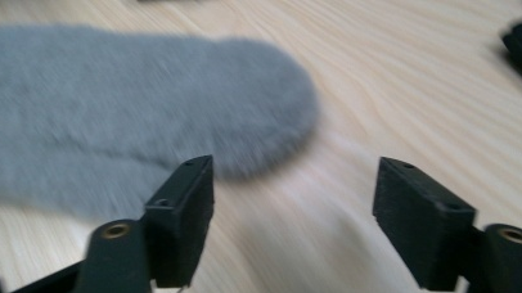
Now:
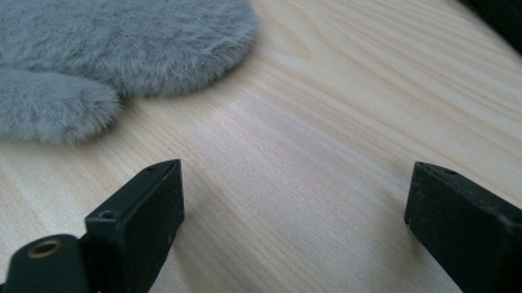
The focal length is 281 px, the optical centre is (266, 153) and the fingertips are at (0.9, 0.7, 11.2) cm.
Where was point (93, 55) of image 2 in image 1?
[165, 144]
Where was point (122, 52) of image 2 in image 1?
[192, 141]
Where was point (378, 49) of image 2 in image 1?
[438, 135]
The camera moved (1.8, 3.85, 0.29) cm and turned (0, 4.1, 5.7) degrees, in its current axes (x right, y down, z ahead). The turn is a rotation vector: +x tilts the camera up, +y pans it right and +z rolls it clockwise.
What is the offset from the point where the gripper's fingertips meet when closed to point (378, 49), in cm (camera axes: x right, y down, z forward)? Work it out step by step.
In image 1: (438, 135)
Lens distortion: small
With the camera's turn undone = (438, 135) rotated by (0, -4.1, -5.7) degrees = (409, 120)
Parallax in y = 120 - 49 = 71 px
Pixels from centre = 120 - 153 = -33 px
Depth = (focal length · move down - pixels from centre · move ahead) / parallax = (281 · 3.85 - (-33) · 0.29) / 71 = (1081.85 - (-9.57)) / 71 = 1091.42 / 71 = 15.4 cm
Right of the camera = (x - centre x) · depth / focal length = (378 - 266) · 15.4 / 281 = 6.1 cm
Down from the camera = (y - centre y) · depth / focal length = (49 - 153) · 15.4 / 281 = -5.7 cm
From the fingertips = (right, down, depth) - fingertips = (6.1, -5.7, 15.4) - (0.9, 0.7, 11.2) = (5.2, -6.4, 4.2) cm
Would closing now pinch that exact spot? no
